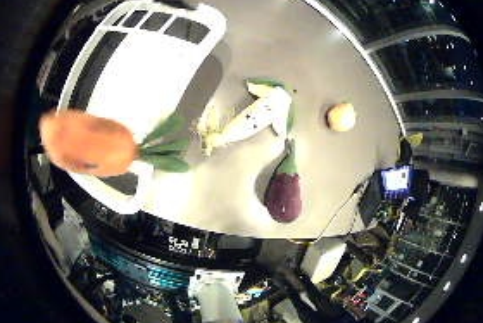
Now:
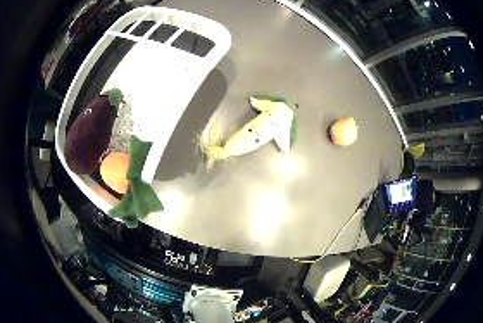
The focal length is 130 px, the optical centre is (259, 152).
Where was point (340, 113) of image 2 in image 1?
[338, 98]
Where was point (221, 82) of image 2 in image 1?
[217, 68]
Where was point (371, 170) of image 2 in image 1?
[368, 156]
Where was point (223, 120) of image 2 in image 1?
[220, 106]
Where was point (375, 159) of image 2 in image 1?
[372, 146]
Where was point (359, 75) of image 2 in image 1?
[359, 59]
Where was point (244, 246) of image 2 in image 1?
[243, 229]
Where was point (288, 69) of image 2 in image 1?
[286, 54]
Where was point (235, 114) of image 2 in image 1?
[232, 100]
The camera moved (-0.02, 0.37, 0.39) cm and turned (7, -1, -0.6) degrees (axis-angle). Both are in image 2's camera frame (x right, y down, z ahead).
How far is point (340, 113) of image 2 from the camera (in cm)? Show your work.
Match in image 1: (338, 98)
Lens distortion: too large to triangulate
Estimated depth ≈ 44.3 cm
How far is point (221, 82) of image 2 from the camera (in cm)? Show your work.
Match in image 1: (217, 68)
Lens distortion: too large to triangulate
Estimated depth ≈ 29.5 cm
